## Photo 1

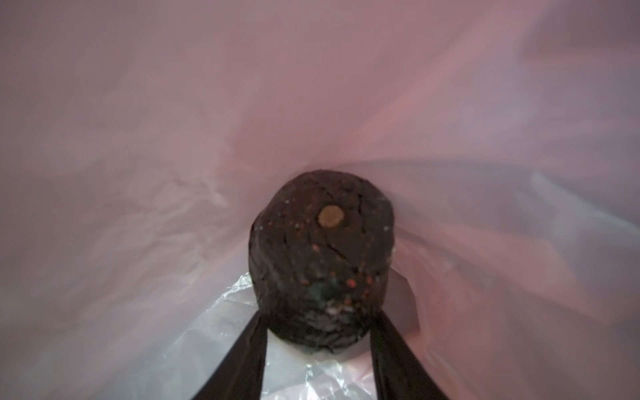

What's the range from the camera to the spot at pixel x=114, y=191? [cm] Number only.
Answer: 15.1
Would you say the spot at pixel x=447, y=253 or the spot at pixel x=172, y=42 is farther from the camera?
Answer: spot at pixel x=172, y=42
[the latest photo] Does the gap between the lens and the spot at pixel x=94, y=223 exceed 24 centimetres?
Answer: No
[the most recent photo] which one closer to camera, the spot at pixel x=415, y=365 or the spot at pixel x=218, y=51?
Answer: spot at pixel x=415, y=365
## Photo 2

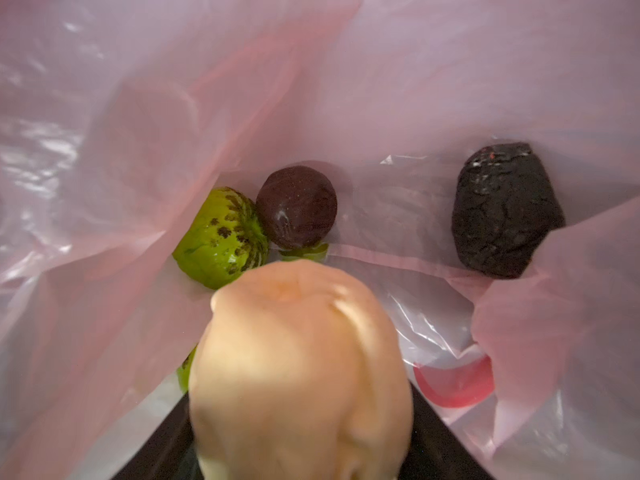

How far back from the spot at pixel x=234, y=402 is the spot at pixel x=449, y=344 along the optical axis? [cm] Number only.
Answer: 13.7
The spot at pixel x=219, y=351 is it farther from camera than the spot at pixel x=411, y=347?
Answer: No
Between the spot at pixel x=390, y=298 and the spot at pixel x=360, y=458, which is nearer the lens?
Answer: spot at pixel x=360, y=458
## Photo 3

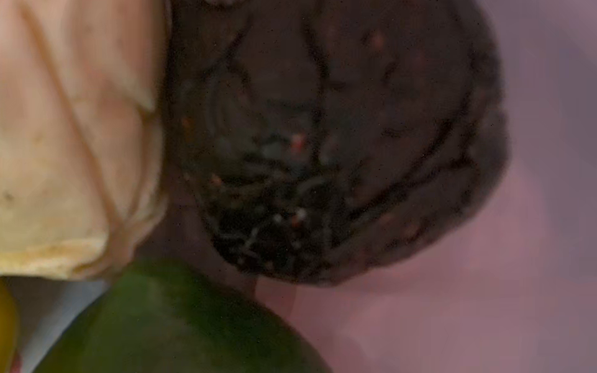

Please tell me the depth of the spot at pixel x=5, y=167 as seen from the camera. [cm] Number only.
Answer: 4.7
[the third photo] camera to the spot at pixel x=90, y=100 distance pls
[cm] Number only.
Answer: 5.2
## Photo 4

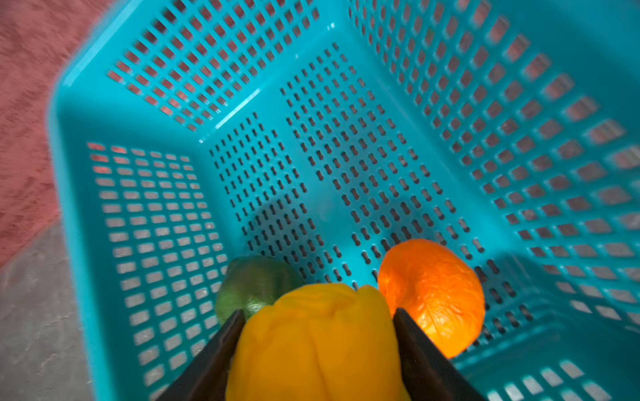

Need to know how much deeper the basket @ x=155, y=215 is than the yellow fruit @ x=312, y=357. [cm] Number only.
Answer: 11.0
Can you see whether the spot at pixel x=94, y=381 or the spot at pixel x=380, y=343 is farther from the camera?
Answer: spot at pixel x=94, y=381
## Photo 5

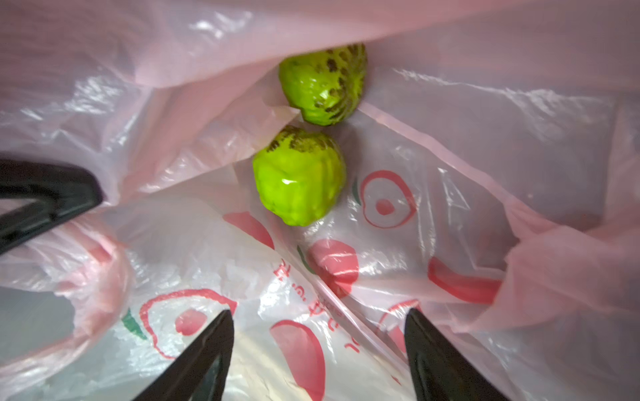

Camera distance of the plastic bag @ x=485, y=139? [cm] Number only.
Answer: 18.0
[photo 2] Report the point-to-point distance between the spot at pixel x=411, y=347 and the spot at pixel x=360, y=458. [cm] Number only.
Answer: 15.5
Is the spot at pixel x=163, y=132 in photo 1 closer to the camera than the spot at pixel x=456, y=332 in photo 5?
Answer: Yes
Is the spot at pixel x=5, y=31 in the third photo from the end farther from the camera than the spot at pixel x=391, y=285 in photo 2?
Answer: No
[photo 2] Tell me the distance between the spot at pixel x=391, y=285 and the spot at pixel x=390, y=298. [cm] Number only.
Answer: 0.9
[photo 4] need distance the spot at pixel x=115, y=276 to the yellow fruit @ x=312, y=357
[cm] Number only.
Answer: 14.4
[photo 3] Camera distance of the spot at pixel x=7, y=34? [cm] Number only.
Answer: 4.4
